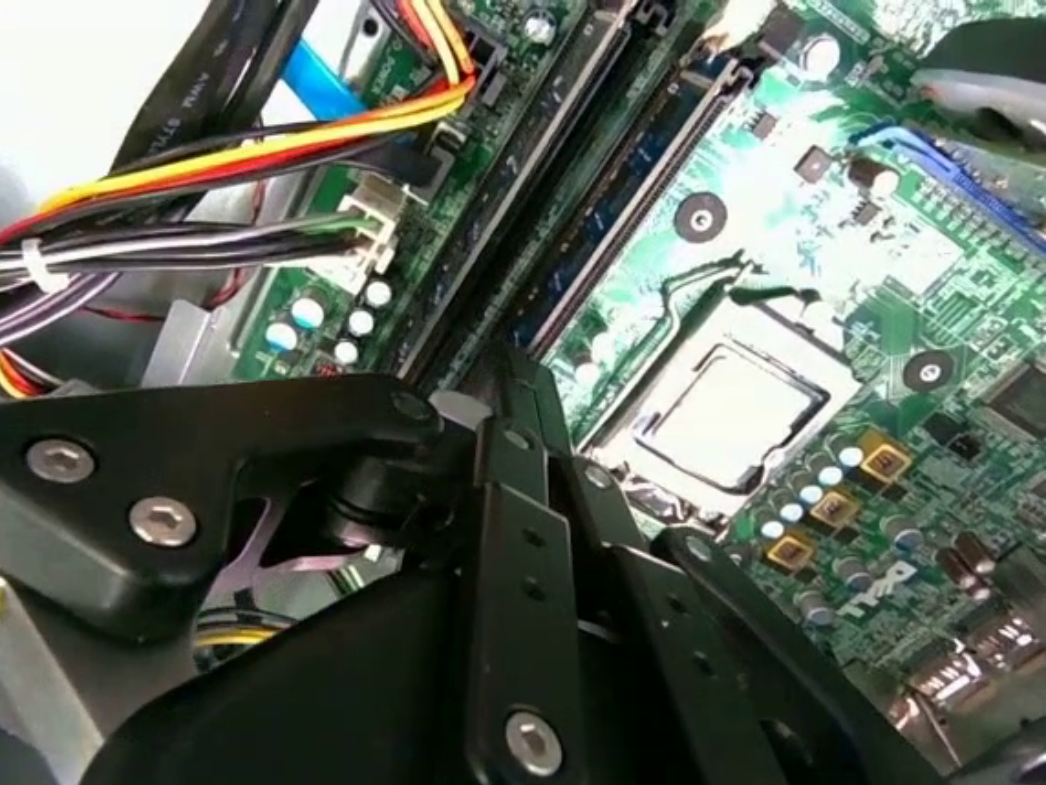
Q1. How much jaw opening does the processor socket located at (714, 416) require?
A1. The processor socket located at (714, 416): about 57 mm.

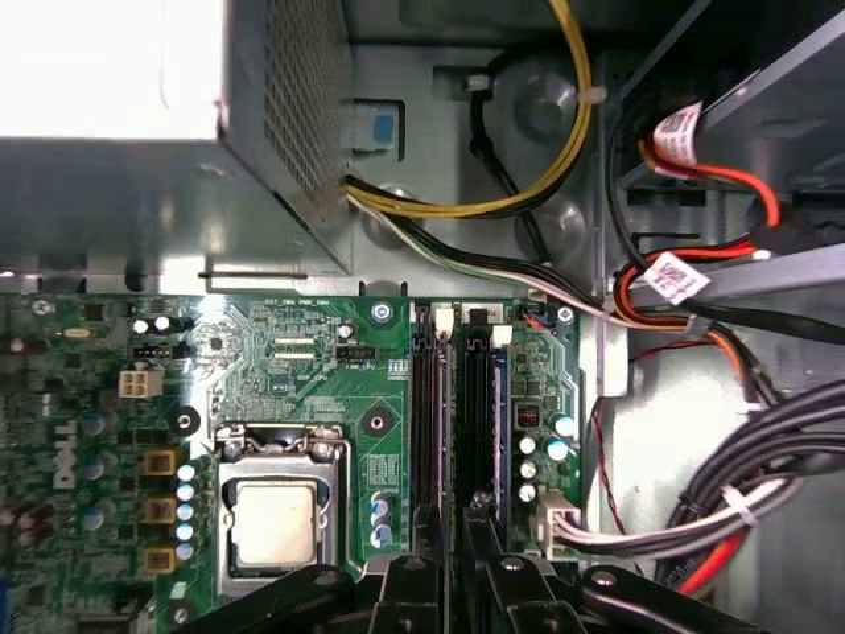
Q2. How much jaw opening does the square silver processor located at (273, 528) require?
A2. The square silver processor located at (273, 528): about 31 mm.

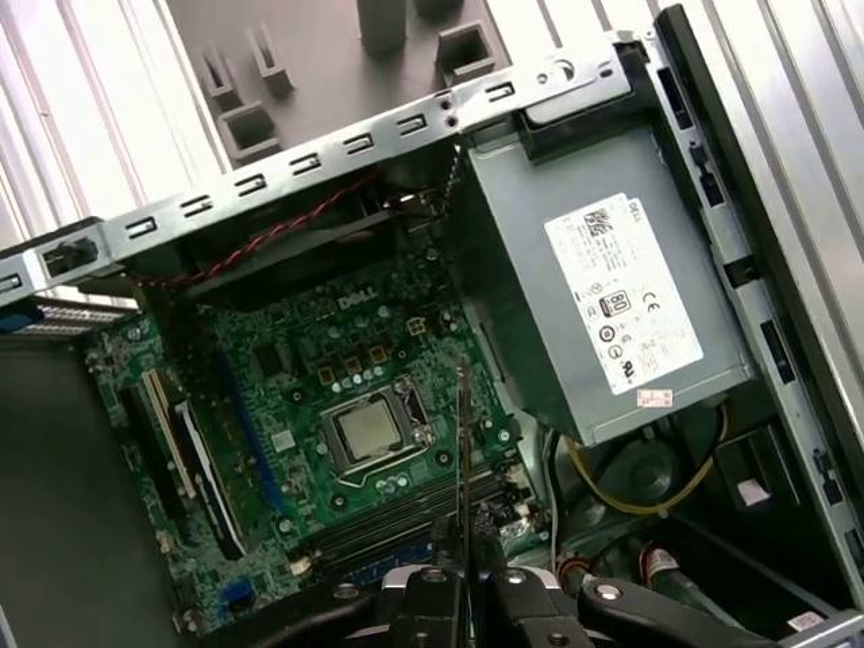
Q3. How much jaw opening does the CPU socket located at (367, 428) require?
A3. The CPU socket located at (367, 428): about 57 mm.

